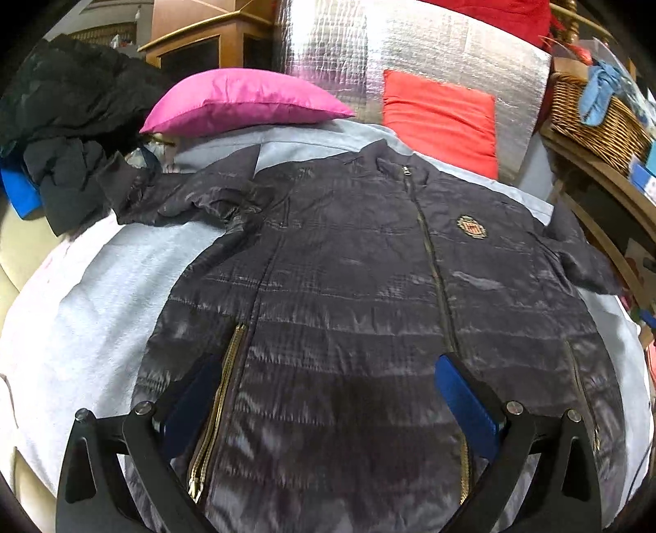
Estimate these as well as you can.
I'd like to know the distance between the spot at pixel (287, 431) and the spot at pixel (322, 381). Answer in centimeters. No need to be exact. I'd say 4 centimeters.
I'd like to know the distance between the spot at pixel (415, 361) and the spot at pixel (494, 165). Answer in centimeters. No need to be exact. I'd say 77 centimeters.
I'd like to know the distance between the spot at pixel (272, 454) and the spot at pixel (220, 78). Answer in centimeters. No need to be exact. I'd say 56 centimeters.
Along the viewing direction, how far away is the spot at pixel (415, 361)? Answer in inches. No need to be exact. Somewhere near 7 inches.
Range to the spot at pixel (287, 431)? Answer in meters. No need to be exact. I'd say 0.13 meters.
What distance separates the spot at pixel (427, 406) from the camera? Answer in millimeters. About 141 millimeters from the camera.
